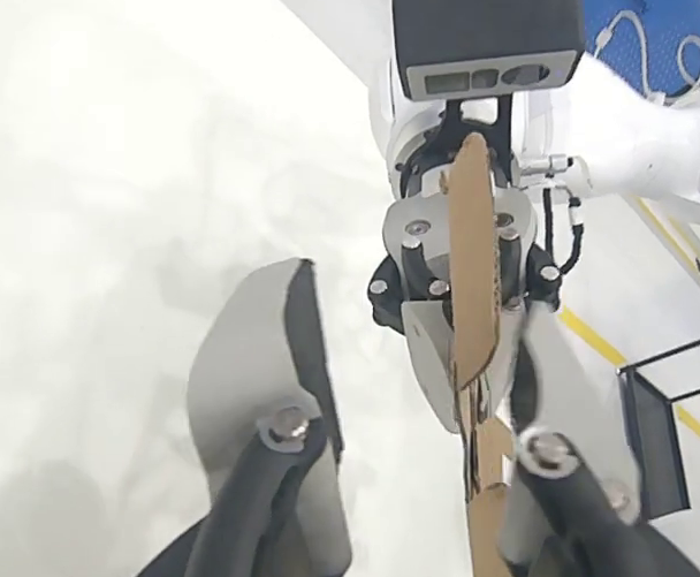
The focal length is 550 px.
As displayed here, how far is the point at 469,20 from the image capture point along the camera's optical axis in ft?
0.624

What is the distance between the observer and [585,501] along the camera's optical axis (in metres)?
0.076

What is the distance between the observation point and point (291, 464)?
0.083m

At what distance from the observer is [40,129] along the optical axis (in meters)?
0.372

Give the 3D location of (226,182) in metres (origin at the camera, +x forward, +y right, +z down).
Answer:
(0.458, -0.097, -0.084)

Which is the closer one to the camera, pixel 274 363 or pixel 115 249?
pixel 274 363

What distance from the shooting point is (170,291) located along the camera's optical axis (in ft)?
1.262

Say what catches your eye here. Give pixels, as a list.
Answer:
- thin strip (474, 250)

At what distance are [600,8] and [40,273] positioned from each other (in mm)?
3046

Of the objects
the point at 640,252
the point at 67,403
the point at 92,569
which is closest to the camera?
the point at 92,569

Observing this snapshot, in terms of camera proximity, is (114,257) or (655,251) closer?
(114,257)

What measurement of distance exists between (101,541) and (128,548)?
0.57 inches

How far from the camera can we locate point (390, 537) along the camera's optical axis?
417mm

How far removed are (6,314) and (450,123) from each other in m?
0.256

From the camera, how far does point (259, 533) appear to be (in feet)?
0.244

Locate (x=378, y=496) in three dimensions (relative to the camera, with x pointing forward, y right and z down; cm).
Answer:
(42.8, 2.2, 16.4)

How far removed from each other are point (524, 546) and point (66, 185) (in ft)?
1.197

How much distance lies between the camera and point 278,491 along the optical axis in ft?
0.262
